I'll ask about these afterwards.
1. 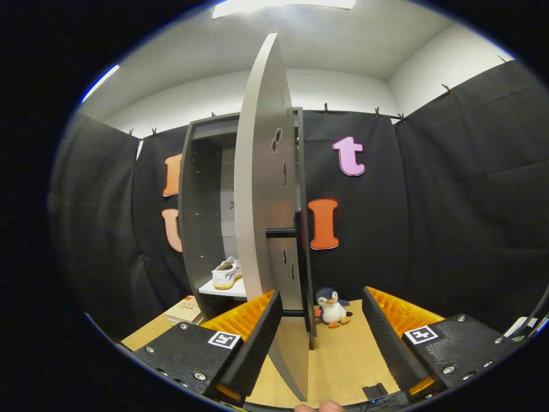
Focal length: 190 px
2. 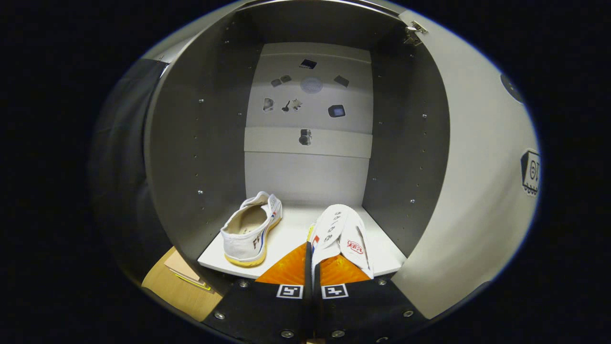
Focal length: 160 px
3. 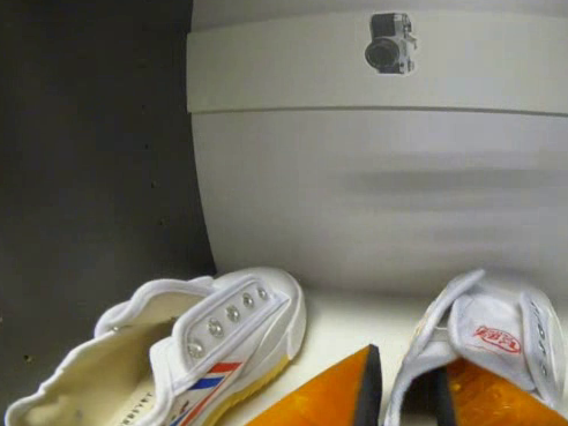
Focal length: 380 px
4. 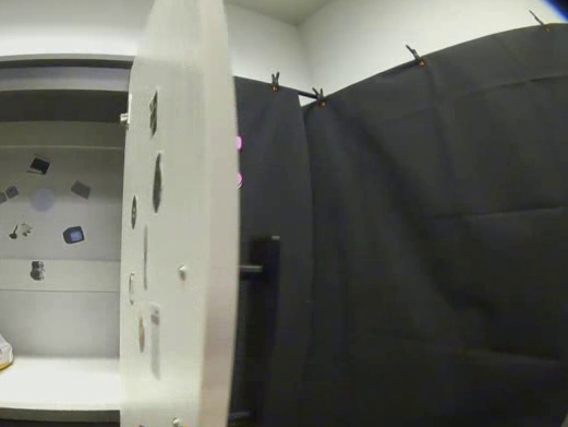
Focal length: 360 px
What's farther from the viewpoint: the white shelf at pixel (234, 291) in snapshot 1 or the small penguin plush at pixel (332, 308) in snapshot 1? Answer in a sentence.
As for the white shelf at pixel (234, 291) in snapshot 1 and the small penguin plush at pixel (332, 308) in snapshot 1, the farther away is the small penguin plush.
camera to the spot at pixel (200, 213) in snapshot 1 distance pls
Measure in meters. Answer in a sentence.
The z-distance from the camera to the spot at pixel (200, 213) in snapshot 1 is 0.620 metres.
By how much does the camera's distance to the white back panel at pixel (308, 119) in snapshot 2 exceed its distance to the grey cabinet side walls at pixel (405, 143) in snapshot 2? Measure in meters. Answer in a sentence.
From the camera, the white back panel at pixel (308, 119) in snapshot 2 is more distant than the grey cabinet side walls at pixel (405, 143) in snapshot 2 by 0.133 metres.
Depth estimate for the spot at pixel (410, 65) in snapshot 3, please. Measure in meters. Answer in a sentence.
The spot at pixel (410, 65) in snapshot 3 lies at roughly 0.202 metres from the camera.
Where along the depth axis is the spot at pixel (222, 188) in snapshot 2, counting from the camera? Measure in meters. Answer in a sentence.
The distance from the camera to the spot at pixel (222, 188) in snapshot 2 comes out to 0.273 metres.
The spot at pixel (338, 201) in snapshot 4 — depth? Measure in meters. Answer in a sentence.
The distance from the camera to the spot at pixel (338, 201) in snapshot 4 comes out to 1.169 metres.
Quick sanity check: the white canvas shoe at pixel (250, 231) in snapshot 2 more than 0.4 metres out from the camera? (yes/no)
no
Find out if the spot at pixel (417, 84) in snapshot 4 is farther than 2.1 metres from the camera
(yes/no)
no
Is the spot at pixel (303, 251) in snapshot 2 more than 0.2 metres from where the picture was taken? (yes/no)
no
